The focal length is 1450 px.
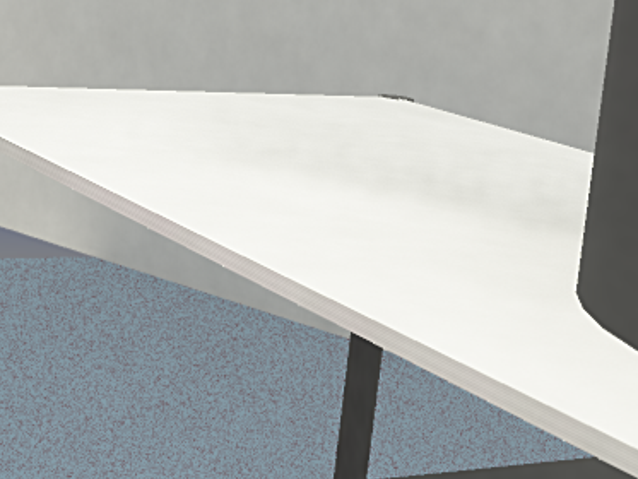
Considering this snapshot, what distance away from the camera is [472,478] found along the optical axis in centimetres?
88.7

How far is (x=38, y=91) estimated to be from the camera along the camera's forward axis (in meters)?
0.622

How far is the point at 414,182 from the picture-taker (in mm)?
510

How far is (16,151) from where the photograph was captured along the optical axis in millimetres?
496
